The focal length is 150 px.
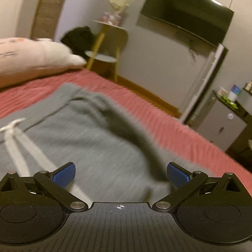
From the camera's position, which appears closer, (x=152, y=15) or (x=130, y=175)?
(x=130, y=175)

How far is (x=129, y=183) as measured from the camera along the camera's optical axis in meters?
0.206

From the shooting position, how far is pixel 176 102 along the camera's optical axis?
165.5 cm

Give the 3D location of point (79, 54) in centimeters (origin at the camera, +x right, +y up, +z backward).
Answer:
(-53.0, 84.4, -149.3)

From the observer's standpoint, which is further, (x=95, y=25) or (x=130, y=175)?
(x=95, y=25)

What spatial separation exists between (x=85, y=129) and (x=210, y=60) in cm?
159.1

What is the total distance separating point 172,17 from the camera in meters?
1.201

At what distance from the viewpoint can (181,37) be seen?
1340mm

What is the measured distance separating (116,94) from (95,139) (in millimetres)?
146

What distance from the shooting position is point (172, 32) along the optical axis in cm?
135.1

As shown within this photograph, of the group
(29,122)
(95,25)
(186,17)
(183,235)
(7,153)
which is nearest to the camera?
(183,235)

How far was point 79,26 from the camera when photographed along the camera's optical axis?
1678 mm

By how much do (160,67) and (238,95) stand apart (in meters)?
0.959

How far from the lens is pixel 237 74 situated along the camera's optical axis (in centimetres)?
115.5

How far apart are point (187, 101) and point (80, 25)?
5.848 ft

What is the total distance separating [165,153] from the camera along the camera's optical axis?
0.245 m

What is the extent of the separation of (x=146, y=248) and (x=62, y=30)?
8.425ft

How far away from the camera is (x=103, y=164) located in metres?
0.218

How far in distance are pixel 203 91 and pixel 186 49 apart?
540 millimetres

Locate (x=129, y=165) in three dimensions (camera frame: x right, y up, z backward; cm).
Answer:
(0.6, -6.4, -23.2)

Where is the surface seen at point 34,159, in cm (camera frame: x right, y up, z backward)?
(-13.0, -4.8, -17.5)

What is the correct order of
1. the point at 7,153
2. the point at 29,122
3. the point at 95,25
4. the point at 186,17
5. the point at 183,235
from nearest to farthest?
1. the point at 183,235
2. the point at 7,153
3. the point at 29,122
4. the point at 186,17
5. the point at 95,25

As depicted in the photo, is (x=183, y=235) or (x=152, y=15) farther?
(x=152, y=15)
